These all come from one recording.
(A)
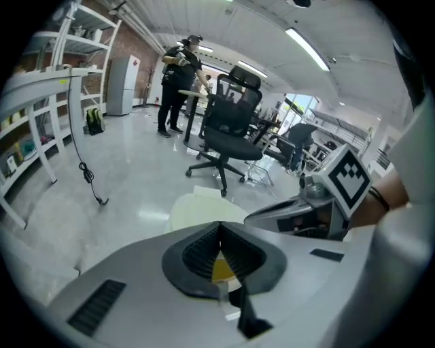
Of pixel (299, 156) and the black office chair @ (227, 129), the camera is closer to the black office chair @ (227, 129).
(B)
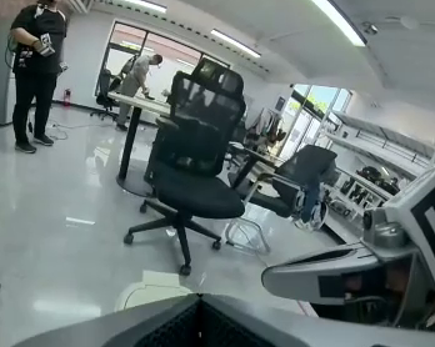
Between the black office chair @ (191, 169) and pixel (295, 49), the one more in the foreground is the black office chair @ (191, 169).
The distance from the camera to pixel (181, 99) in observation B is 111.6 centimeters.
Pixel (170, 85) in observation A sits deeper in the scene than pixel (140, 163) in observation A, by 24.6 centimeters.
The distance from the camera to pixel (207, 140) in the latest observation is 123.6 centimeters.
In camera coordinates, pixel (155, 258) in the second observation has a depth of 95.8 centimeters.
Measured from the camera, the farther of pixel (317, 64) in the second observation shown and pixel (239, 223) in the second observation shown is pixel (317, 64) in the second observation shown.
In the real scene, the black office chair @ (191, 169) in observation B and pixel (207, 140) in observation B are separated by 21.6 centimeters, point to point.
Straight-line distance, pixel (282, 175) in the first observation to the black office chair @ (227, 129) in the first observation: 153.1 centimeters.
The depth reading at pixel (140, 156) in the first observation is 97.0 centimeters.
